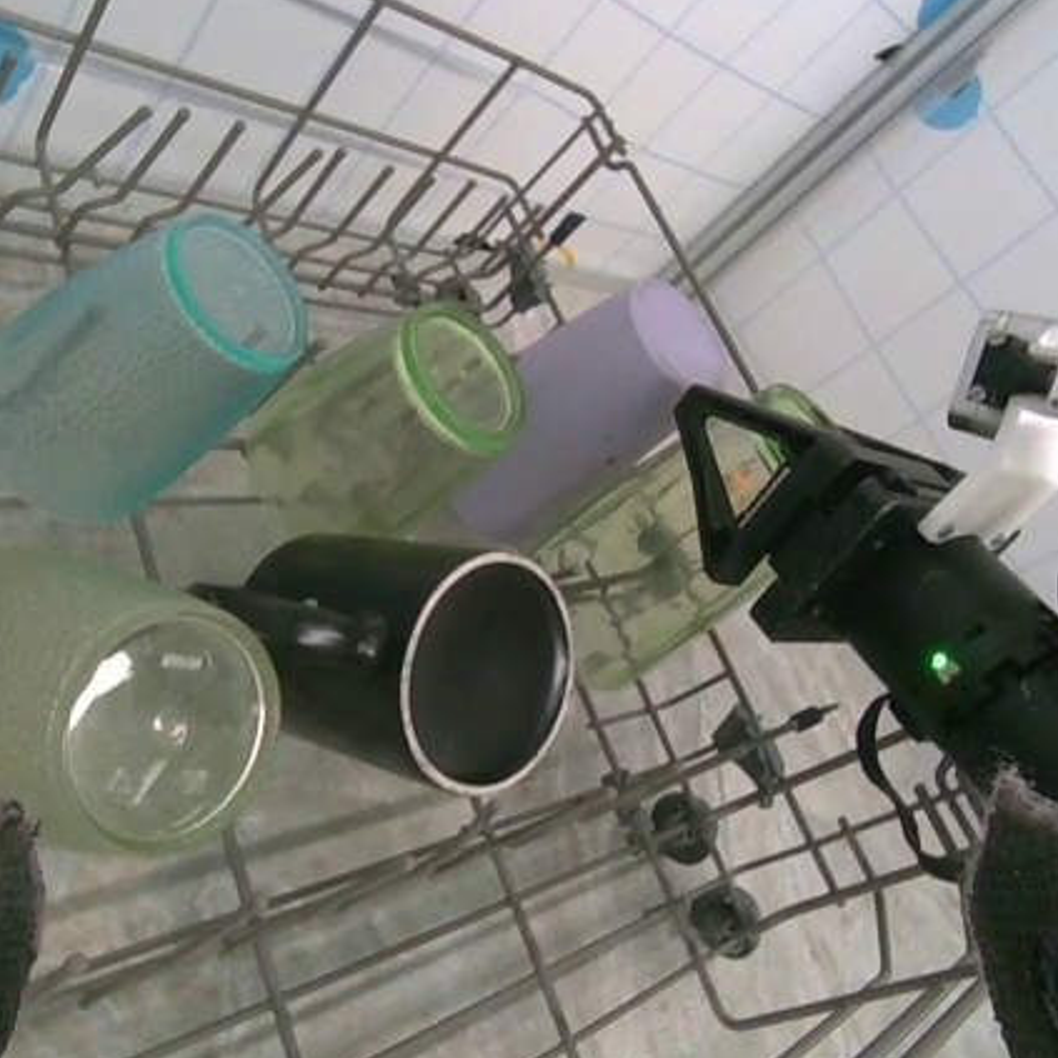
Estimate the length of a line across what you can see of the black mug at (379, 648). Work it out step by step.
Actual span ≈ 7.1 cm
Opposite edges: (367, 761), (391, 540)
Span in the image = √((391 − 367)² + (761 − 540)²) = 222 px
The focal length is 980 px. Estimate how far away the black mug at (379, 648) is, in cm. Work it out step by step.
Distance from the camera = focal length × actual span / span in the image = 980 × 7.1 / 222 = 31.3 cm
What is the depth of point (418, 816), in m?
0.42
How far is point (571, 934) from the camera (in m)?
0.43
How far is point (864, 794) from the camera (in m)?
0.65
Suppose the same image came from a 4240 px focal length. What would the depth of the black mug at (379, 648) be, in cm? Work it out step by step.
Distance from the camera = focal length × actual span / span in the image = 4240 × 7.1 / 222 = 135.6 cm
